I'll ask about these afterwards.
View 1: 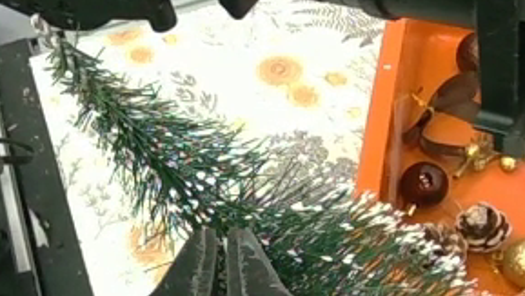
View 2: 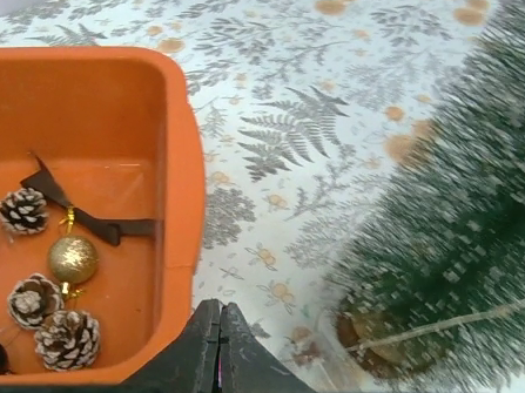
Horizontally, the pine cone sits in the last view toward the left.
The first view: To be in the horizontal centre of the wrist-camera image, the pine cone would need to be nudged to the left.
